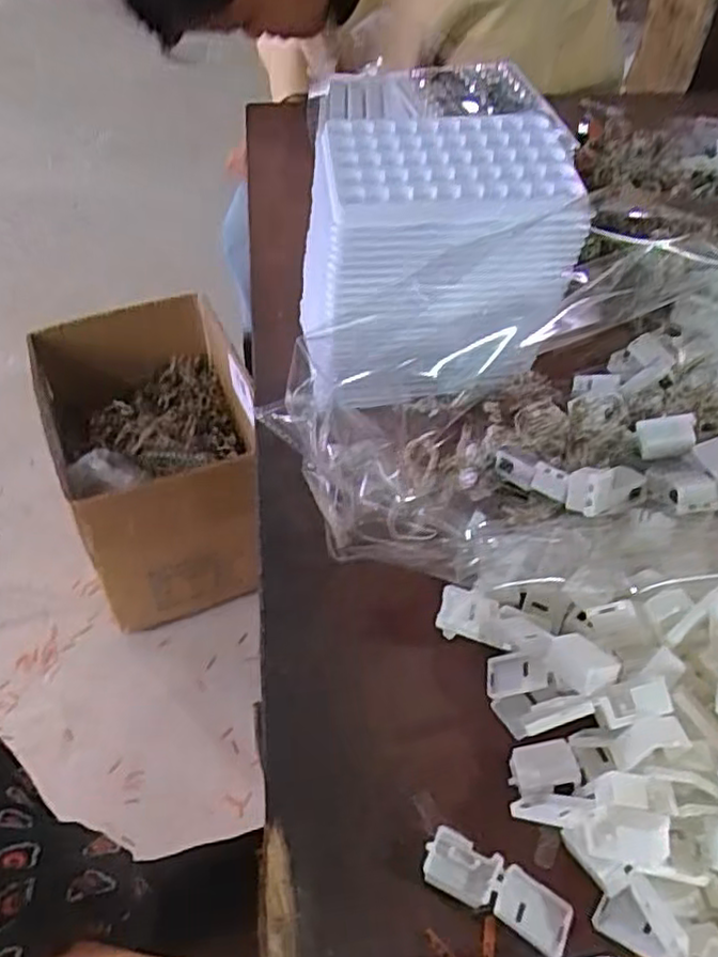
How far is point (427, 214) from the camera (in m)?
0.363
